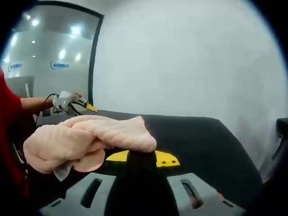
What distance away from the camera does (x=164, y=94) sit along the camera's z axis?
2.041 ft

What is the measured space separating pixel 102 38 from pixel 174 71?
3.598ft

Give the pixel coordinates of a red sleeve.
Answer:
(8, 116)

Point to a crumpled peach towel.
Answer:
(85, 137)

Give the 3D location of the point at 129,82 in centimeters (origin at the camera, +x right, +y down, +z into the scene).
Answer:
(-11.7, -20.8, 76.4)

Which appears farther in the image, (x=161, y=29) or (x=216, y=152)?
(x=161, y=29)

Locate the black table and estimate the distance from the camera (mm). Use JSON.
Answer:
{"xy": [198, 135], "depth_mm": 246}

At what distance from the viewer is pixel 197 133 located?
0.849 feet

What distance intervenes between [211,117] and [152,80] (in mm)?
470

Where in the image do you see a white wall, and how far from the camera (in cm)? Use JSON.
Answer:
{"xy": [180, 59], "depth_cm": 52.9}

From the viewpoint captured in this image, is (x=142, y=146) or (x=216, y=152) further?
(x=216, y=152)

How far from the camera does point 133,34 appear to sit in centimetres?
68.4

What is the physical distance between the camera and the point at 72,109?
1.087 ft

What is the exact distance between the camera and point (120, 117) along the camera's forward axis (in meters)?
0.57

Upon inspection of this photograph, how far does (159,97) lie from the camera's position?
0.65 meters

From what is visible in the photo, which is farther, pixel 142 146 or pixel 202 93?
pixel 202 93

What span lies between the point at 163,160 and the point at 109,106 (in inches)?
36.40

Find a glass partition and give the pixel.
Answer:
(49, 54)

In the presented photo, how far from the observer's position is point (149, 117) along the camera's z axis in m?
0.57

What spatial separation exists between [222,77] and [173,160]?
590mm

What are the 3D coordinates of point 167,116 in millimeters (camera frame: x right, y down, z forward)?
(144, 55, 570)

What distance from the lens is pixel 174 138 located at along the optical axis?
244mm
